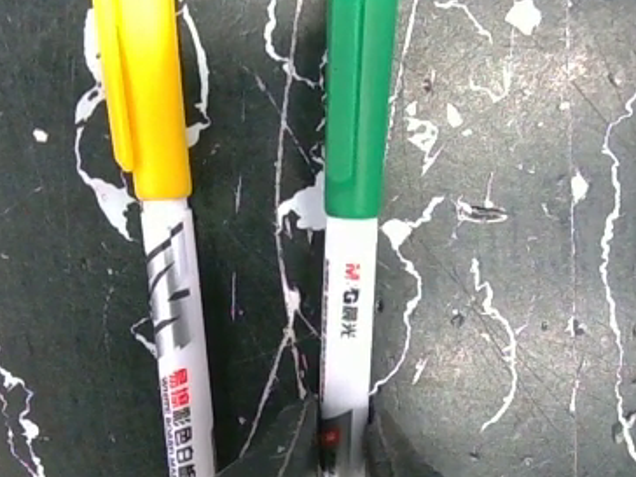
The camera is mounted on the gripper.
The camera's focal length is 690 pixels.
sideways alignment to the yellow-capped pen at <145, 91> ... left 35mm
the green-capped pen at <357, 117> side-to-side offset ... right 3mm
